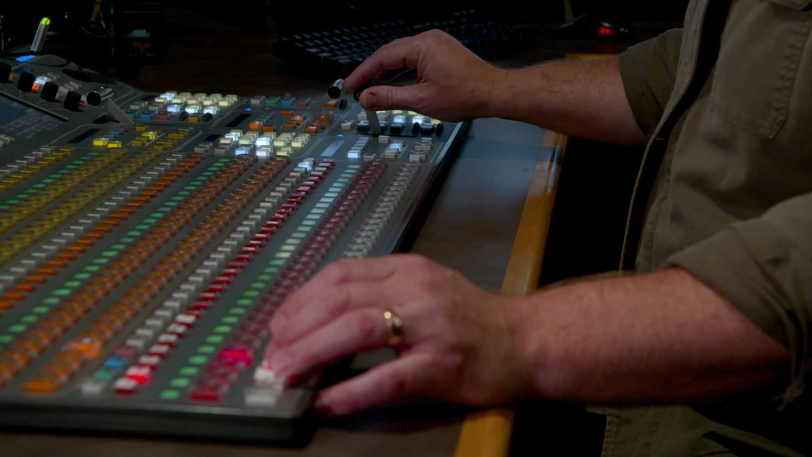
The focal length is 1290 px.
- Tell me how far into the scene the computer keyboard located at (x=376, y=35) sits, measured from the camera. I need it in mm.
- 1869 mm
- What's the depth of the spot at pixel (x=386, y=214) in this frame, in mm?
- 1138 mm
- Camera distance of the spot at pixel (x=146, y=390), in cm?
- 90 cm
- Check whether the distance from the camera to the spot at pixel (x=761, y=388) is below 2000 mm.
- yes
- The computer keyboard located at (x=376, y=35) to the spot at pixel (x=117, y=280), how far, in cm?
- 93 cm
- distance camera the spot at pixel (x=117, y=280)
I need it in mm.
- 1011 mm
